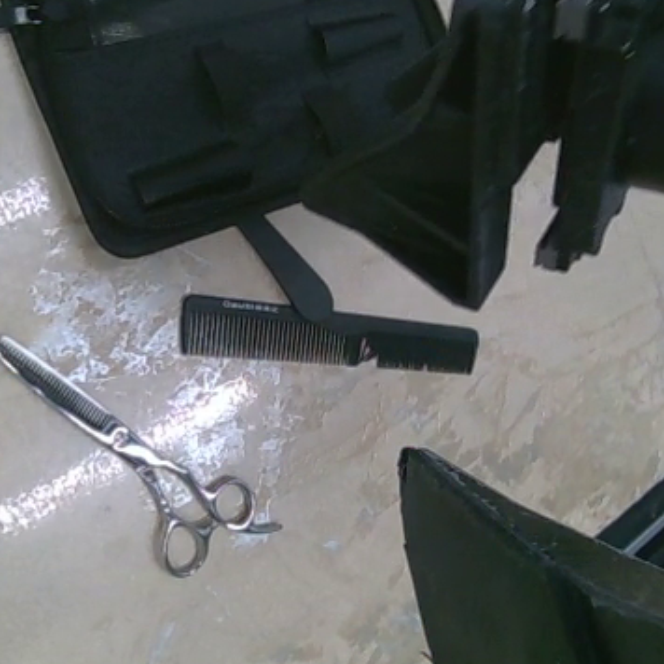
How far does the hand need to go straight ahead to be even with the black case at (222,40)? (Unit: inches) 9.7 in or so.
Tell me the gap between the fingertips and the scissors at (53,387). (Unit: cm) The scissors at (53,387) is 18.1 cm away.
